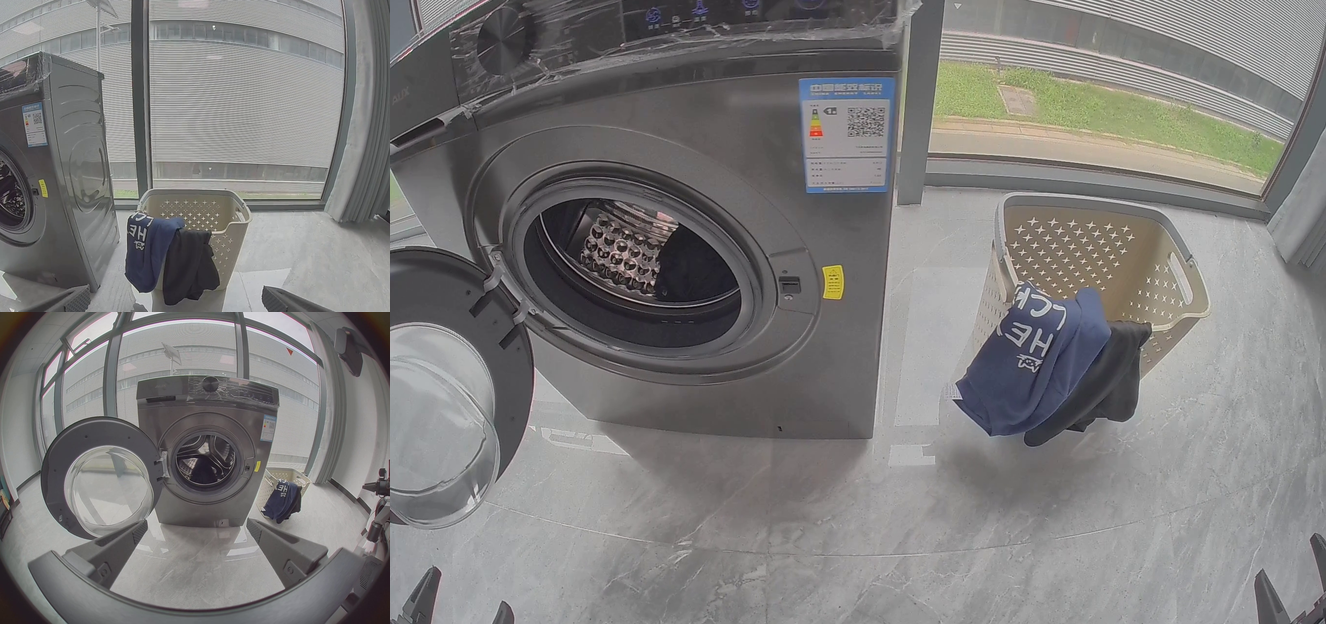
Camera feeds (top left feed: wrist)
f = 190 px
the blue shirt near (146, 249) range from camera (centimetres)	47.1
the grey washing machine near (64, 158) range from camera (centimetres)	44.6
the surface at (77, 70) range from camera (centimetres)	51.2
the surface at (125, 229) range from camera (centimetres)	99.9
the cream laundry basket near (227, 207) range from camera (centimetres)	76.3
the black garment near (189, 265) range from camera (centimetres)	49.7
